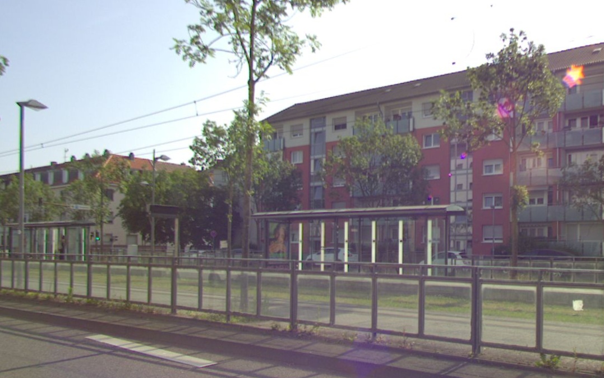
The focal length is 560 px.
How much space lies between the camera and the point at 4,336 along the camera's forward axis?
963 centimetres

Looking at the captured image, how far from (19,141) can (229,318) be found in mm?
8493

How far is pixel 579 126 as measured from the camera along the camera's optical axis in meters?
39.4

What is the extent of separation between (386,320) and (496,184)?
3655cm

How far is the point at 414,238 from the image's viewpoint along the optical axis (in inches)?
1857

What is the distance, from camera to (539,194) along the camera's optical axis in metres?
41.1

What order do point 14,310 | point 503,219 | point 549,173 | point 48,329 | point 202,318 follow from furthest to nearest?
point 503,219, point 549,173, point 14,310, point 48,329, point 202,318

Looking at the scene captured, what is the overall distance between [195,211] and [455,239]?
108ft

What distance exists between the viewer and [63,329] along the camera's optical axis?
1011 cm

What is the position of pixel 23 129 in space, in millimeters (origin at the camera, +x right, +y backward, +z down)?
(-6591, -14777, -1334)

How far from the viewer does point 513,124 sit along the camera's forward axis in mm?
17472

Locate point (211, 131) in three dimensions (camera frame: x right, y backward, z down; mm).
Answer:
(-4213, -27953, -2614)

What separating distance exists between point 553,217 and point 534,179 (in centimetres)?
311

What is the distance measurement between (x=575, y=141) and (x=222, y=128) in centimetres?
2532

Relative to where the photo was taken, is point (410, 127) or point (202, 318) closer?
point (202, 318)

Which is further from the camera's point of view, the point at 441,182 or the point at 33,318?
the point at 441,182

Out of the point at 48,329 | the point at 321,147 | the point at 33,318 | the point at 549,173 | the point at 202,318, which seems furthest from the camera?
the point at 321,147

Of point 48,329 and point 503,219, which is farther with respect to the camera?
point 503,219

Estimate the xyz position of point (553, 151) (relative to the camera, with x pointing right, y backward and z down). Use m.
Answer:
(18.53, -39.53, -2.76)

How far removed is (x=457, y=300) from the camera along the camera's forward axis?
15581mm

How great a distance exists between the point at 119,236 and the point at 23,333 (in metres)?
75.3

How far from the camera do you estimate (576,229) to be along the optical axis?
127 feet

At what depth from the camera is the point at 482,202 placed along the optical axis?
43214 mm
